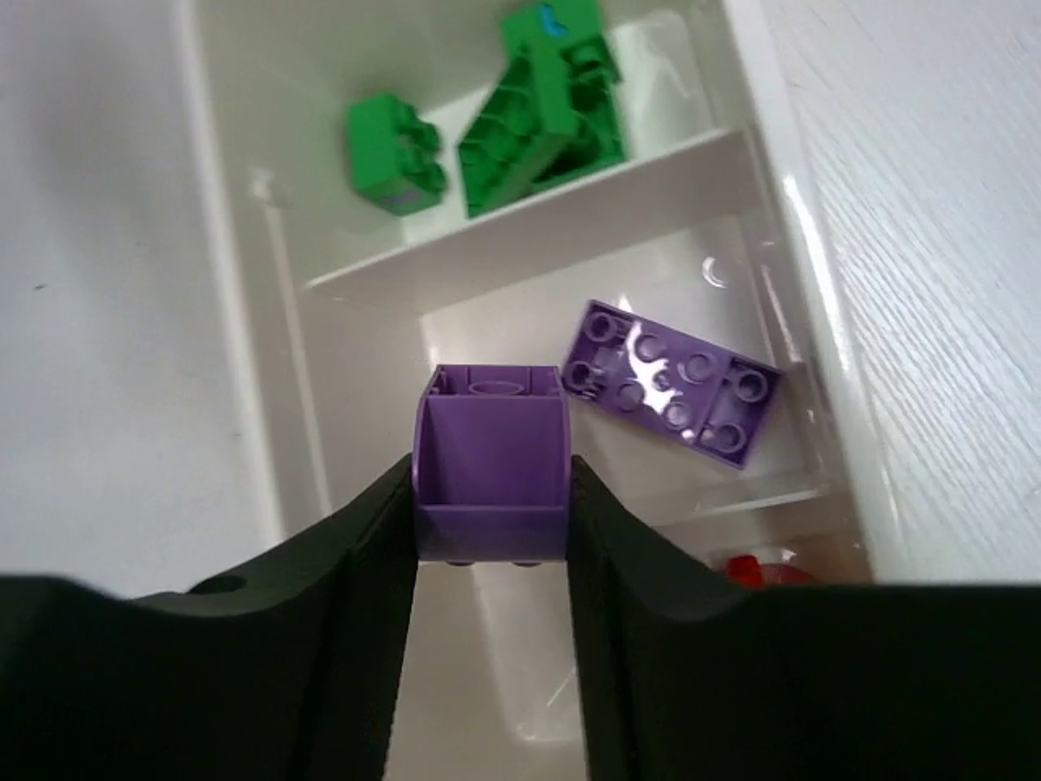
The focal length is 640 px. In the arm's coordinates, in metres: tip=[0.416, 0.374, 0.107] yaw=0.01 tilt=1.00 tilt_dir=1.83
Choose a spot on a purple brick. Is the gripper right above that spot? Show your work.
Purple brick: at (692, 391)
Going straight down, the gripper lands at: (493, 470)
Gap right in the picture ≈ 0.039 m
Gap up in the picture ≈ 0.023 m
Picture right, in the arm's axes = (cos(yaw), sin(yaw)) = (cos(0.01), sin(0.01)) = (1.000, 0.010)
Picture up, in the arm's axes = (-sin(yaw), cos(yaw)) = (-0.010, 1.000)
Move = gap right × picture right + gap up × picture up = 0.039 × (1.000, 0.010) + 0.023 × (-0.010, 1.000) = (0.039, 0.023) m
Goal = tip + move = (0.416, 0.374) + (0.039, 0.023) = (0.455, 0.397) m
Length of the move = √(0.039² + 0.023²) = 0.045 m
Lined up (within 0.02 m)? 0.045 ≥ 0.02, so no
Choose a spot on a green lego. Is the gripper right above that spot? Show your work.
Green lego: at (392, 147)
Going straight down, the gripper lands at: (493, 470)
Gap right in the picture ≈ -0.059 m
Gap up in the picture ≈ 0.109 m
Picture right, in the arm's axes = (cos(yaw), sin(yaw)) = (cos(0.01), sin(0.01)) = (1.000, 0.010)
Picture up, in the arm's axes = (-sin(yaw), cos(yaw)) = (-0.010, 1.000)
Move = gap right × picture right + gap up × picture up = -0.059 × (1.000, 0.010) + 0.109 × (-0.010, 1.000) = (-0.060, 0.108) m
Goal = tip + move = (0.416, 0.374) + (-0.060, 0.108) = (0.356, 0.482) m
Length of the move = √((-0.060)² + 0.108²) = 0.124 m
Lined up (within 0.02 m)? 0.124 ≥ 0.02, so no
